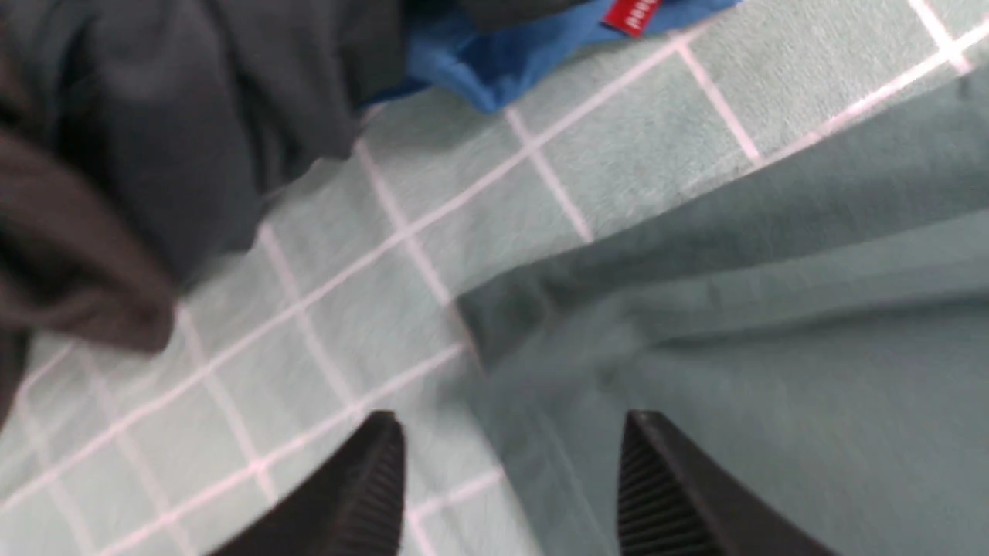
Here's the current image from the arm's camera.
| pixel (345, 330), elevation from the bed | 0 mm. |
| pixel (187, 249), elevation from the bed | 35 mm. |
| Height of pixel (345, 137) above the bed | 18 mm. |
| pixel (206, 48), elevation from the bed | 60 mm. |
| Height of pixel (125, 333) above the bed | 31 mm. |
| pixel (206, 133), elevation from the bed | 50 mm. |
